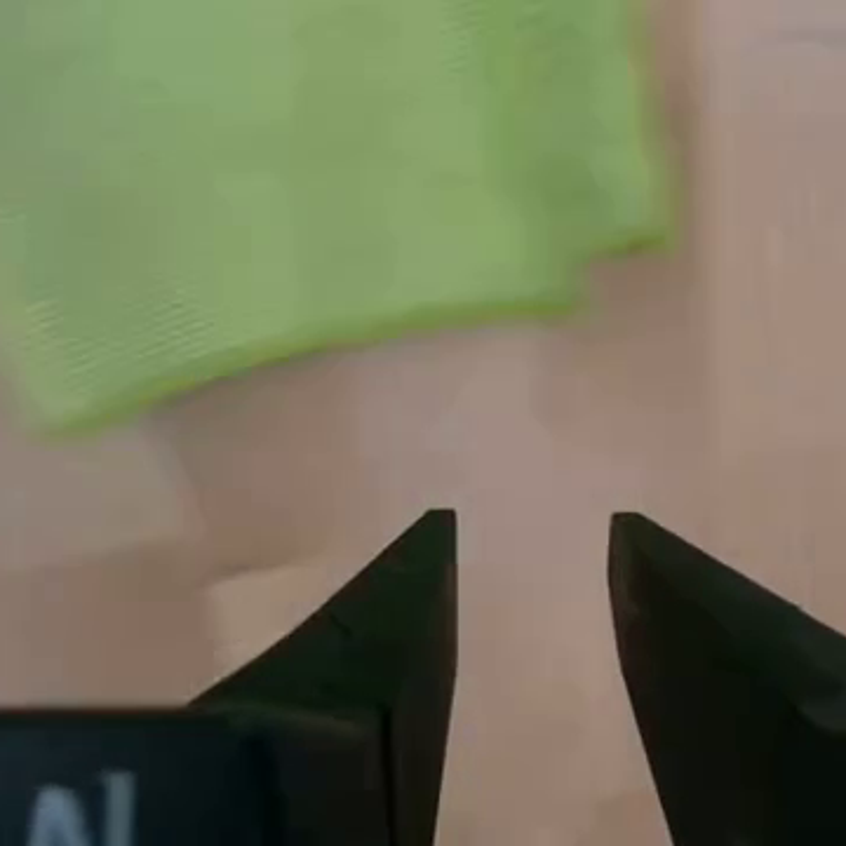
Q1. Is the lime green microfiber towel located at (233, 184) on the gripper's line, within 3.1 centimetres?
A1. no

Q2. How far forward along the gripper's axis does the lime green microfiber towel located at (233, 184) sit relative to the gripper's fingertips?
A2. 7.5 centimetres

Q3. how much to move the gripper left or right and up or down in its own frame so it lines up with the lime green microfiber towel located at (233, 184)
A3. left: 6.3 centimetres and up: 4.6 centimetres

